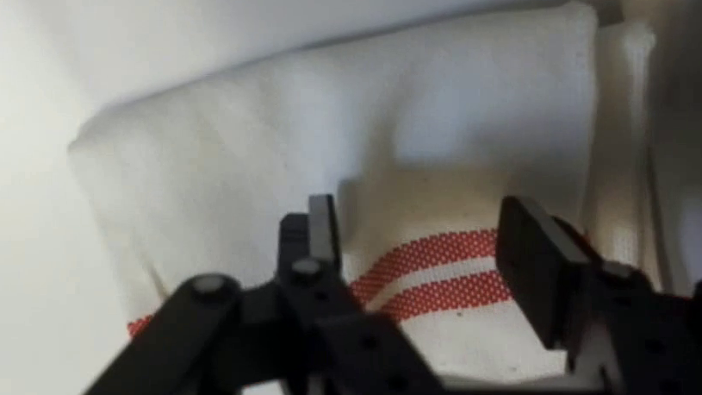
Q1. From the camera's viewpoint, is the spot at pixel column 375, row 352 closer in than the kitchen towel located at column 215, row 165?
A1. yes

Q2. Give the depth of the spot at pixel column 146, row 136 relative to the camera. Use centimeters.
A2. The spot at pixel column 146, row 136 sits about 17.6 cm away.

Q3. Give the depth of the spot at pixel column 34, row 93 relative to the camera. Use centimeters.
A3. About 18.3 cm from the camera.

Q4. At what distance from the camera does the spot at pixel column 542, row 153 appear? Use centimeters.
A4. About 17.2 cm from the camera.

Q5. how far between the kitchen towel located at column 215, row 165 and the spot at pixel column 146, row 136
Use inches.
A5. ~0.8 in

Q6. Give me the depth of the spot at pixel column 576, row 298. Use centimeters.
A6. Approximately 13.4 cm.

